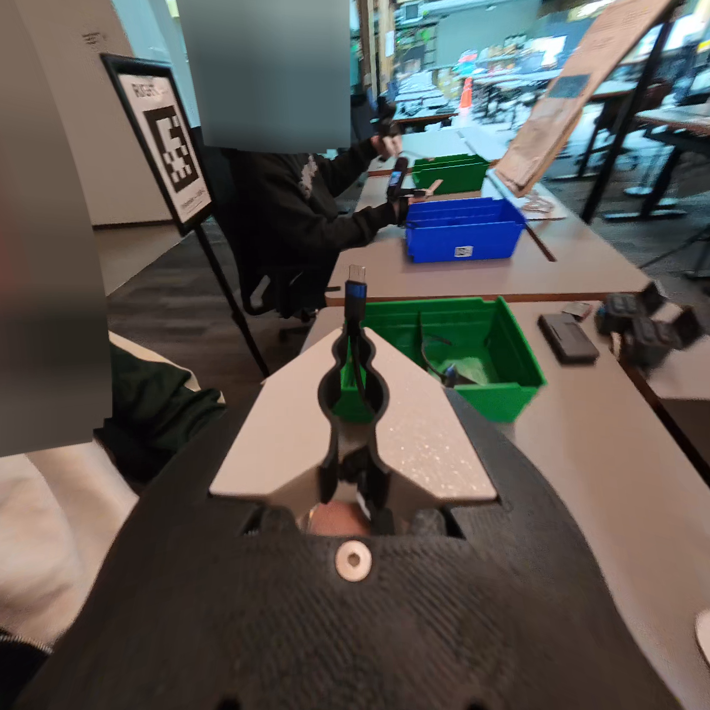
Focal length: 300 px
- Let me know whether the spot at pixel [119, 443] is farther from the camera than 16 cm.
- Yep
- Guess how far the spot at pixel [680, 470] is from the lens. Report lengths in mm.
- ~384 mm
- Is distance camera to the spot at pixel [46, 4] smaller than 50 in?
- Nope
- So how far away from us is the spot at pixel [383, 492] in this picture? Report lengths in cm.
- ~7.5 cm
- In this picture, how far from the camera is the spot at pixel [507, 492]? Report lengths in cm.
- ~6.4 cm
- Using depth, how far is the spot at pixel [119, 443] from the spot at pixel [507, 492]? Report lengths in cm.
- ~46.1 cm
